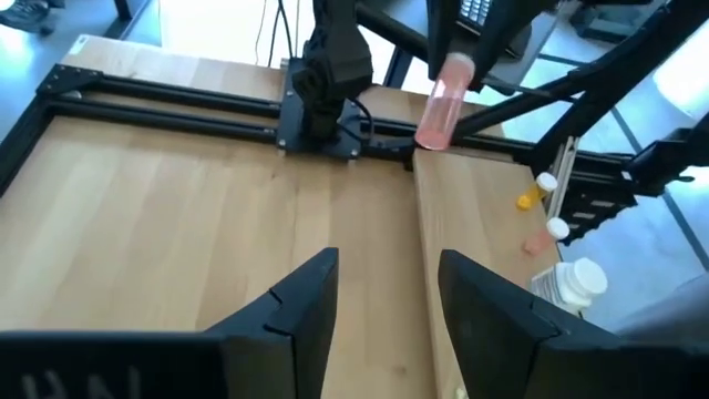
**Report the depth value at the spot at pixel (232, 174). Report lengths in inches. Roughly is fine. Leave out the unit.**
19

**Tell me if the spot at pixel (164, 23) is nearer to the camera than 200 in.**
Yep.

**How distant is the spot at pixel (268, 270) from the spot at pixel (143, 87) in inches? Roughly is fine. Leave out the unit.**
13

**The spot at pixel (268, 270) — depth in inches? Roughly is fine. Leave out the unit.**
17

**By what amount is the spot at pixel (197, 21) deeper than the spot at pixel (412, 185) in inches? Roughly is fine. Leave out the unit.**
52

